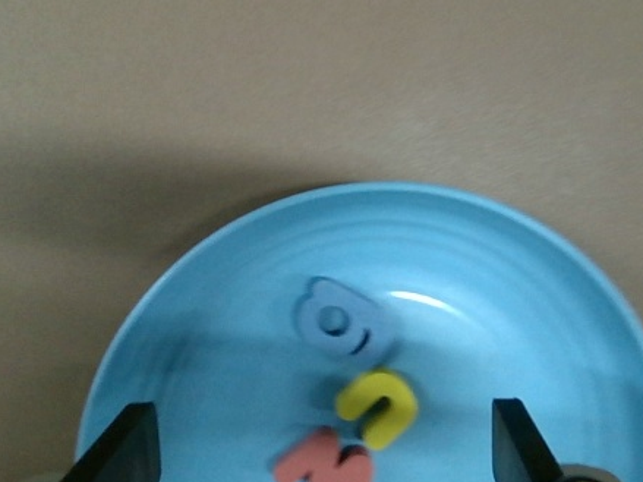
**Is the sky blue plate at (551,333) positioned on the right or on the left of the yellow letter at (378,410), as seen in the image?
1) right
2) left**
1

**in this photo, which way does the sky blue plate at (551,333) have to slide to end up at the blue letter at (339,323): right or left?
1) left
2) right**
1

**The sky blue plate at (551,333) is where the red letter at (327,471) has to end up. Which way does it move, left or right?
1) left
2) right**
2

**Which vertical direction in the image takes the gripper toward the blue letter at (339,323), down or up?
1) down
2) up**
2

**With the red letter at (327,471) as the reference, is the sky blue plate at (551,333) down or up on screen?
1) up
2) down**
1

**To place the yellow letter at (378,410) at the sky blue plate at (551,333), would a person move it down or up in the picture?
1) up
2) down**
1

